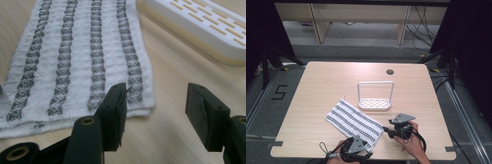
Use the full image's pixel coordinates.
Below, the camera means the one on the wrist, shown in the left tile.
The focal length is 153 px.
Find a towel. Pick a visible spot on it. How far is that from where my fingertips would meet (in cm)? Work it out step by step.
Where the fingertips would meet: at (154, 92), depth ≈ 11.2 cm
Towel: at (81, 52), depth ≈ 17.0 cm
Ahead = object depth - fingertip depth = 17.0 - 11.2 = 5.8 cm
Right of the fingertips ≈ -7.7 cm
Down from the fingertips ≈ -4.1 cm
Straight-line distance = √(ahead² + right² + down²) = √(5.8² + (-7.7)² + (-4.1)²) = 10.5 cm
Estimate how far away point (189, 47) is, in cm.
17.6
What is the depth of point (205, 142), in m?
0.076
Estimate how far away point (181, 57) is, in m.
0.169
